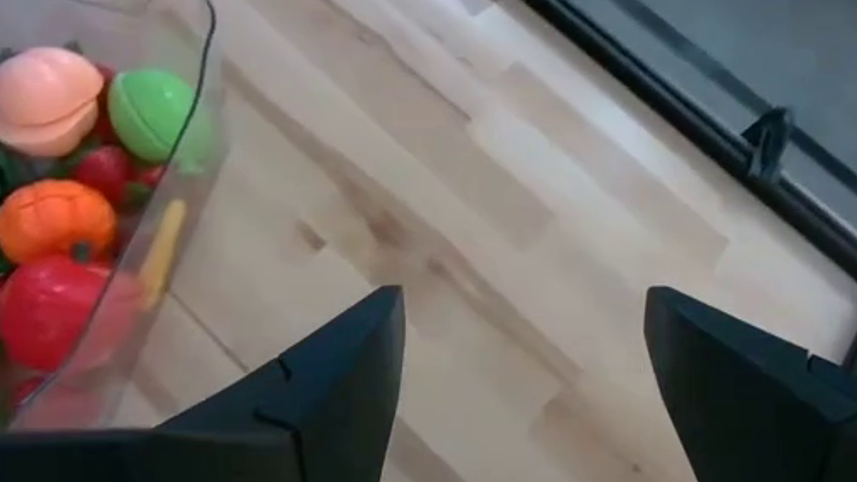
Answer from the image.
Prompt: What planar nudge makes the fingers point straight at the lime-green fruit at (148,90)?
Response: The offset is 21.5 cm left and 0.9 cm up.

